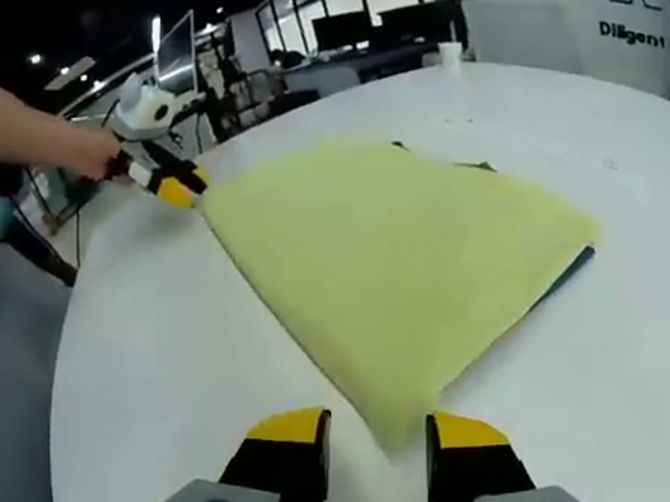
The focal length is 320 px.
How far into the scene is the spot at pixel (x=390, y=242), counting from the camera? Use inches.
8.9 inches
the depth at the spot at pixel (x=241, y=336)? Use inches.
7.9 inches
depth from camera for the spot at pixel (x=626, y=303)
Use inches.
5.0 inches
